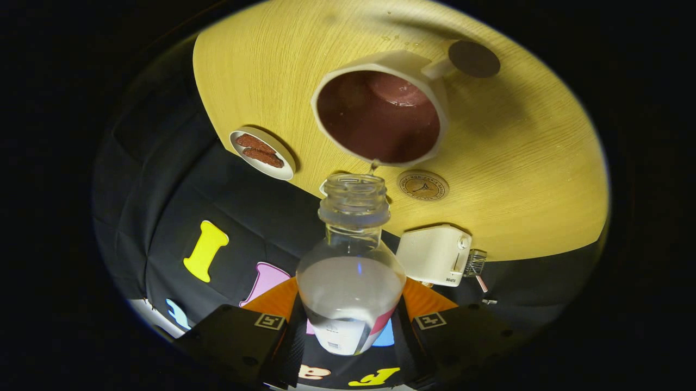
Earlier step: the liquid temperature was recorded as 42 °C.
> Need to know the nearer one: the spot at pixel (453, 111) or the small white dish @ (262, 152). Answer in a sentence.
Between the spot at pixel (453, 111) and the small white dish @ (262, 152), the one closer to the camera is the spot at pixel (453, 111).
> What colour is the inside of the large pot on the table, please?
Dark reddish-brown
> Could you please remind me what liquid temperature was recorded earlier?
The recorded liquid temperature was 42 °C.
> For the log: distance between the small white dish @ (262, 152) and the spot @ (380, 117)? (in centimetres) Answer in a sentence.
The distance of the small white dish @ (262, 152) from the spot @ (380, 117) is about 34.3 centimeters.
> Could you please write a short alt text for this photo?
A fisheye view of a gripper holding a clear container beside a wooden table with a pot and a small dish of reddish-brown food.
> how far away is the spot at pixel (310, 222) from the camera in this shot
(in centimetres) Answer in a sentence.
Judging by eye, the spot at pixel (310, 222) is 64.5 centimeters from the camera.
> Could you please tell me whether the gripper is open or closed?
Closed around a bottle
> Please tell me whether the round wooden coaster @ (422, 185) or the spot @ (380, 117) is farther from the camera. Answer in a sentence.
Looking at the round wooden coaster @ (422, 185) and the spot @ (380, 117), the one further back is the round wooden coaster.
